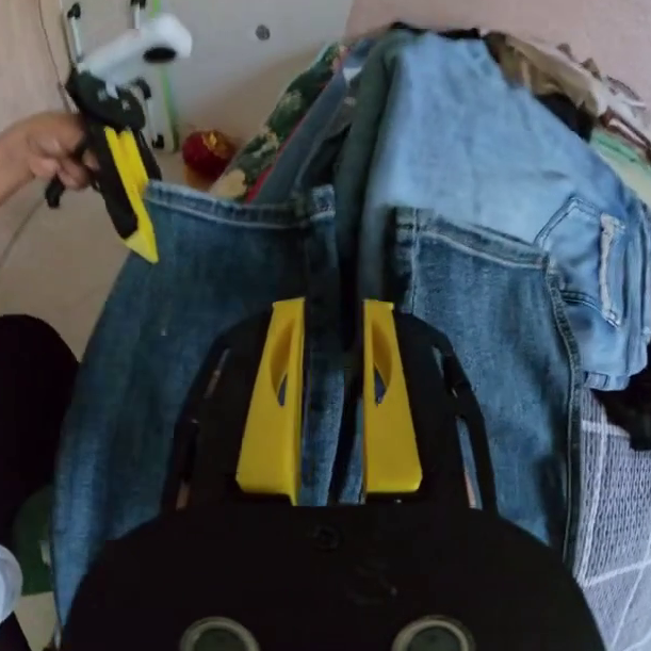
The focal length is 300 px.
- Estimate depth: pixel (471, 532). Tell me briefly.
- Maybe 45 mm.
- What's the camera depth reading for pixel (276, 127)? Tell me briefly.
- Roughly 318 mm.
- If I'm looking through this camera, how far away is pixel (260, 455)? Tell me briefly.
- It's roughly 67 mm from the lens.
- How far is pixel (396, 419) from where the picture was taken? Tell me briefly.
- Estimated at 73 mm.
